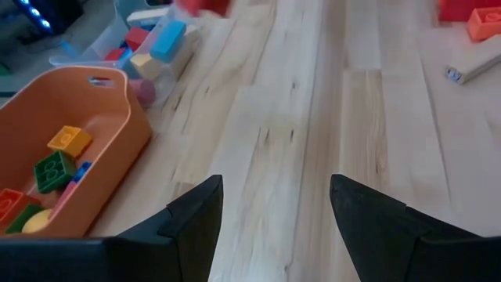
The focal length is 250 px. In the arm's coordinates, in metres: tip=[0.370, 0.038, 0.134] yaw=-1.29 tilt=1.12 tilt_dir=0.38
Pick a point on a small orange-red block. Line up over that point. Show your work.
Small orange-red block: at (14, 200)
Going straight down, the gripper lands at: (298, 272)
Error right in the picture ≈ -0.300 m
Error up in the picture ≈ 0.083 m
Picture right, in the arm's axes = (cos(yaw), sin(yaw)) = (cos(-1.29), sin(-1.29)) = (0.277, -0.961)
Picture up, in the arm's axes = (-sin(yaw), cos(yaw)) = (0.961, 0.277)
Move = error right * picture right + error up * picture up = -0.300 * (0.277, -0.961) + 0.083 * (0.961, 0.277) = (-0.003, 0.311) m
Goal = tip + move = (0.370, 0.038) + (-0.003, 0.311) = (0.367, 0.349) m
Length of the move = sqrt((-0.003)^2 + 0.311^2) = 0.311 m
Lined up already (within 0.02 m)? 0.311 >= 0.02, so no
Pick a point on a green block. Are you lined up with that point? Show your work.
Green block: at (55, 168)
Going straight down, the gripper lands at: (298, 272)
Error right in the picture ≈ -0.258 m
Error up in the picture ≈ 0.113 m
Picture right, in the arm's axes = (cos(yaw), sin(yaw)) = (cos(-1.29), sin(-1.29)) = (0.277, -0.961)
Picture up, in the arm's axes = (-sin(yaw), cos(yaw)) = (0.961, 0.277)
Move = error right * picture right + error up * picture up = -0.258 * (0.277, -0.961) + 0.113 * (0.961, 0.277) = (0.037, 0.279) m
Goal = tip + move = (0.370, 0.038) + (0.037, 0.279) = (0.407, 0.317) m
Length of the move = sqrt(0.037^2 + 0.279^2) = 0.281 m
Lined up (within 0.02 m)? 0.281 >= 0.02, so no
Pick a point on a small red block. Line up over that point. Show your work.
Small red block: at (136, 35)
Going straight down, the gripper lands at: (298, 272)
Error right in the picture ≈ -0.192 m
Error up in the picture ≈ 0.308 m
Picture right, in the arm's axes = (cos(yaw), sin(yaw)) = (cos(-1.29), sin(-1.29)) = (0.277, -0.961)
Picture up, in the arm's axes = (-sin(yaw), cos(yaw)) = (0.961, 0.277)
Move = error right * picture right + error up * picture up = -0.192 * (0.277, -0.961) + 0.308 * (0.961, 0.277) = (0.243, 0.270) m
Goal = tip + move = (0.370, 0.038) + (0.243, 0.270) = (0.613, 0.308) m
Length of the move = sqrt(0.243^2 + 0.270^2) = 0.363 m
Lined up already (within 0.02 m)? 0.363 >= 0.02, so no
